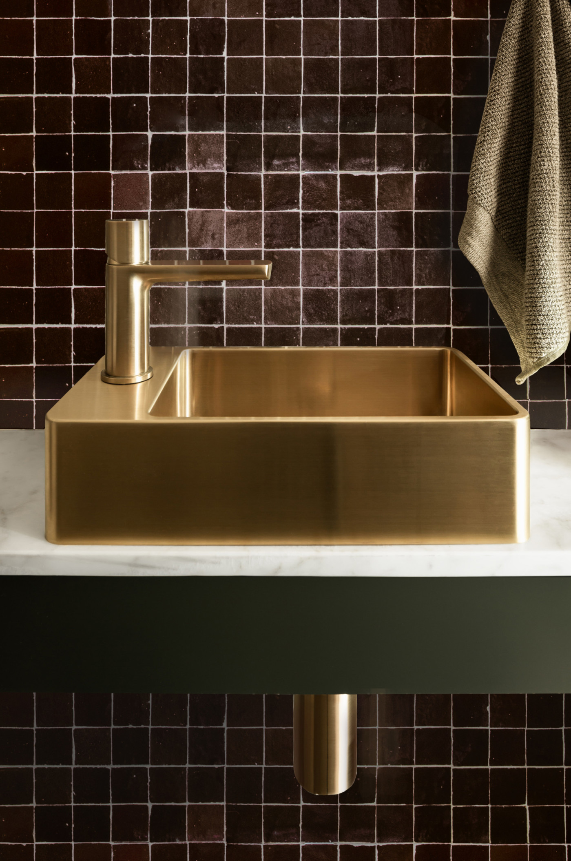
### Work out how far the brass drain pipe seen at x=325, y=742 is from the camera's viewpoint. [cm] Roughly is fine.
86

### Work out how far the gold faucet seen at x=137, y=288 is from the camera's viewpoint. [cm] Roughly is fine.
74

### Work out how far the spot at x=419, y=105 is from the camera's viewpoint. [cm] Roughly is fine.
90

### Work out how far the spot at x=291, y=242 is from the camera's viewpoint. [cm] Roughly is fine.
92

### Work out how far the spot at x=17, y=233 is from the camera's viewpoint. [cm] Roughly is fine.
92

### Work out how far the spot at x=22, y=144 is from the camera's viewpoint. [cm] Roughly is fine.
90

